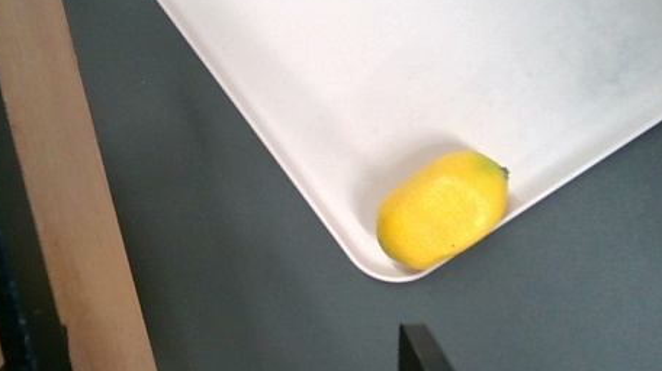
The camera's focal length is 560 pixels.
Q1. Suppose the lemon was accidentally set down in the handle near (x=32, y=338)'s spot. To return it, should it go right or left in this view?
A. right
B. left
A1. A

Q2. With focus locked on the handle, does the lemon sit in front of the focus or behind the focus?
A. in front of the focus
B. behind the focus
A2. B

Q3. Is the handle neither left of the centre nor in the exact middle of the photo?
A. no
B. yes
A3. A

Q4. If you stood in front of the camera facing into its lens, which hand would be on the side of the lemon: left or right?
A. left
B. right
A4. A

